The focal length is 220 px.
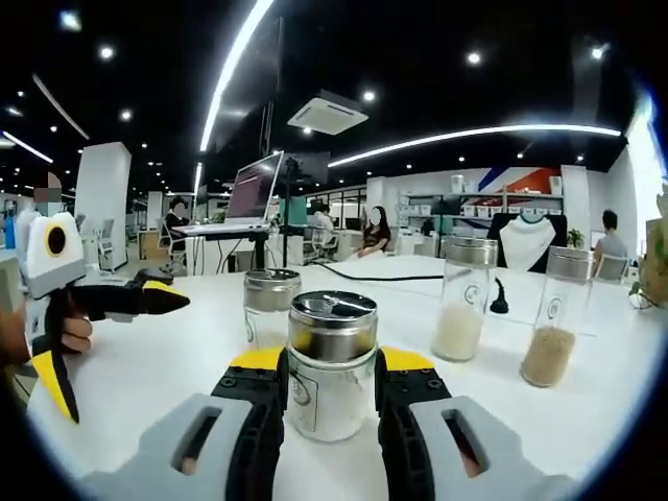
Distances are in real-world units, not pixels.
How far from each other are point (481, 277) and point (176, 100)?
3.922 m

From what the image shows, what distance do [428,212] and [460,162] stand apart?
4.927 ft

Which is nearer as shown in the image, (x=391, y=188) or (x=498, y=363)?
(x=498, y=363)

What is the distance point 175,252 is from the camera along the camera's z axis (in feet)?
9.022

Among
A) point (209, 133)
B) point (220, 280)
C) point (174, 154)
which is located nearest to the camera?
point (220, 280)

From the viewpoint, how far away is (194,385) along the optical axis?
124mm

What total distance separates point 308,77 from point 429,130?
2.465 meters

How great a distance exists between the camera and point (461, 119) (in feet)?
9.113

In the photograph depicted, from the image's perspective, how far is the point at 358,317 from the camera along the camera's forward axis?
0.297ft

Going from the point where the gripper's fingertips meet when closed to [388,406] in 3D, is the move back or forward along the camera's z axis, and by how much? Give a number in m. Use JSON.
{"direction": "back", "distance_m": 0.067}

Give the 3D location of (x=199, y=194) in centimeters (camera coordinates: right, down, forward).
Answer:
(-254.4, -107.0, 359.6)

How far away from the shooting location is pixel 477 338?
167 millimetres

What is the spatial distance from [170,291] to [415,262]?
0.809m

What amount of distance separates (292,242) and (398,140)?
133.34 inches

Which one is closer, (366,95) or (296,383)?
(296,383)

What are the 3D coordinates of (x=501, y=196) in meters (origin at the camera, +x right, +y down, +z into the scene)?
(3.531, -1.119, 3.506)

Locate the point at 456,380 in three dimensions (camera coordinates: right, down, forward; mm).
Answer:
(106, 112, 142)

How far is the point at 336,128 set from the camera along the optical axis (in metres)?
3.136

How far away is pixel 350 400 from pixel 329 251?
422.7 centimetres

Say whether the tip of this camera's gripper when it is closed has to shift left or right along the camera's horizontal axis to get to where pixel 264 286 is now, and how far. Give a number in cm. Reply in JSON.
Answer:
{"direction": "left", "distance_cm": 5.6}

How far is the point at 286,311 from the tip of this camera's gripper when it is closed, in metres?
0.047

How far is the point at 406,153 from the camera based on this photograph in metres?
4.672

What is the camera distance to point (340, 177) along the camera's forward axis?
18.250 ft

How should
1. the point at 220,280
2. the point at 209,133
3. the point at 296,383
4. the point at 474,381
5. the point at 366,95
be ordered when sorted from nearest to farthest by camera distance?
the point at 296,383 < the point at 474,381 < the point at 220,280 < the point at 366,95 < the point at 209,133

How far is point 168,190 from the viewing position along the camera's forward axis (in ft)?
16.709

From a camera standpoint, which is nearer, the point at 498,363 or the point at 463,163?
the point at 498,363

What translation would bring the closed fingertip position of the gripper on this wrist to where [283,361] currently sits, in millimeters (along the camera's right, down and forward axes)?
(-35, -2, -33)
